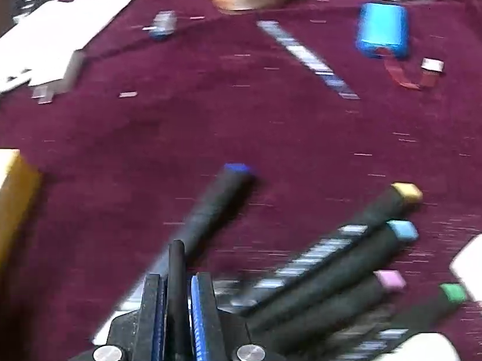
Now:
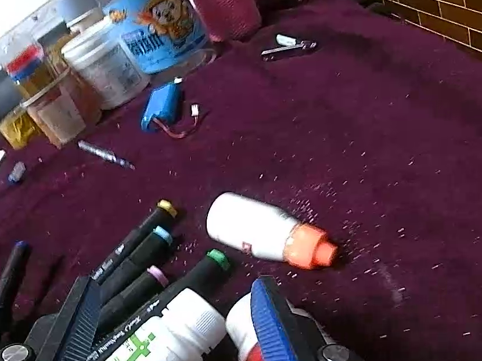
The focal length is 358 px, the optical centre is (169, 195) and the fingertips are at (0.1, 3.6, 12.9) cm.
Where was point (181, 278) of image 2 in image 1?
[415, 305]
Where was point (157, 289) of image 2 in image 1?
[383, 303]
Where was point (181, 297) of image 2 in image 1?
[426, 340]
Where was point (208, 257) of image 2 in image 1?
[442, 291]
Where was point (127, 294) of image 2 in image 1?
[354, 298]
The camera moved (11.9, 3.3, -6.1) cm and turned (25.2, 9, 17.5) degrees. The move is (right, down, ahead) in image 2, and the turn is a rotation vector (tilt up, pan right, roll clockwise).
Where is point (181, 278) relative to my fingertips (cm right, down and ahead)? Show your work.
Same point in image 1: (415, 305)
Lens distortion: too large to triangulate
Estimated depth ≈ 19.4 cm
Right of the camera = (x - centre x) · depth / focal length = (181 - 169) · 19.4 / 358 = 0.7 cm
Down from the camera = (y - centre y) · depth / focal length = (278 - 195) · 19.4 / 358 = 4.5 cm
Offset = (right, down, depth) - fingertips = (0.7, 4.5, 19.4) - (0.1, 3.6, 12.9) = (0.6, 0.9, 6.5) cm
Between the fingers? no
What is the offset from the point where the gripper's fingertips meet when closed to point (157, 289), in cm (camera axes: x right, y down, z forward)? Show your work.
Same point in image 1: (383, 303)
Lens distortion: too large to triangulate
Estimated depth ≈ 20.8 cm
Right of the camera ≈ -0.8 cm
Down from the camera ≈ 5.6 cm
Offset = (right, down, depth) - fingertips = (-0.8, 5.6, 20.8) - (0.1, 3.6, 12.9) = (-0.9, 2.0, 7.9) cm
Between the fingers? no
